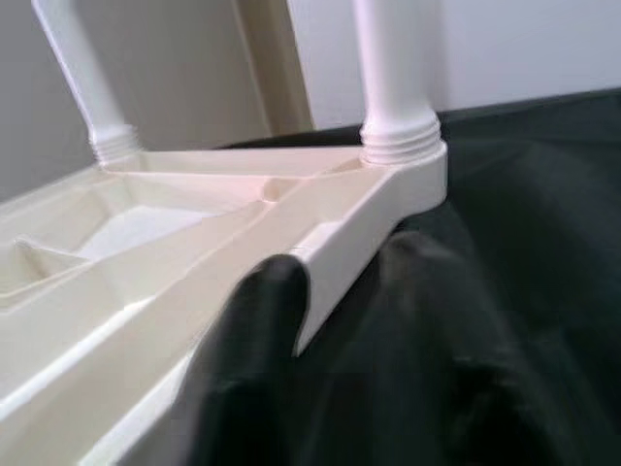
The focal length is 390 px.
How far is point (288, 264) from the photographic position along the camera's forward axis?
0.308 feet

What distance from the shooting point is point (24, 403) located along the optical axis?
95 millimetres

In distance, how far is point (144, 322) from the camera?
118 mm

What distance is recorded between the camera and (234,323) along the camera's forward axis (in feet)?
0.225

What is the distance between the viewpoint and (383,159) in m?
0.204

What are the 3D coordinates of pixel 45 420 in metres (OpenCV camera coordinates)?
(-0.065, 0.047, 0.095)

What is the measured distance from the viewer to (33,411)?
94 millimetres

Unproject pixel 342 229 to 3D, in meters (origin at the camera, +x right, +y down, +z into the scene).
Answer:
(0.012, 0.001, 0.155)

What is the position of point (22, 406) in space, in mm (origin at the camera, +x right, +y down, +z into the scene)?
(-70, 43, 94)

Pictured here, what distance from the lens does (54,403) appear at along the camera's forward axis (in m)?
0.097

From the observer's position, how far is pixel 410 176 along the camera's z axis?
0.674 ft

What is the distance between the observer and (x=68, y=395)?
0.099m
